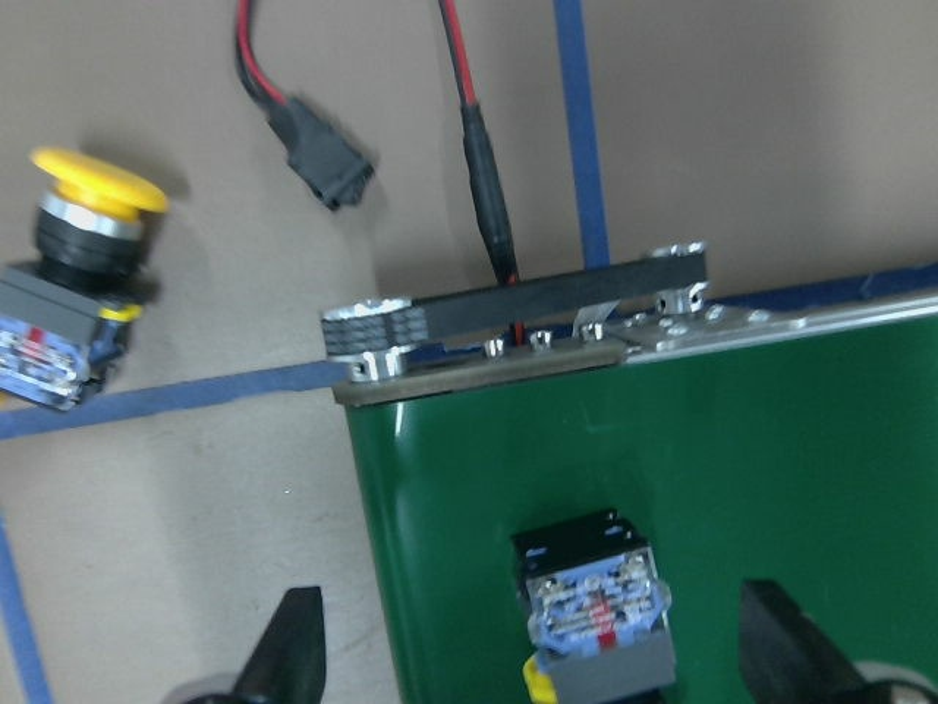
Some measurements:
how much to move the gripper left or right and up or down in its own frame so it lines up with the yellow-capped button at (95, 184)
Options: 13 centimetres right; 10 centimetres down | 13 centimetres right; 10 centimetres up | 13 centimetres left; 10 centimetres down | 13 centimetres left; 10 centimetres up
13 centimetres left; 10 centimetres up
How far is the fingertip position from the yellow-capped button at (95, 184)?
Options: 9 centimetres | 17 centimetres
17 centimetres
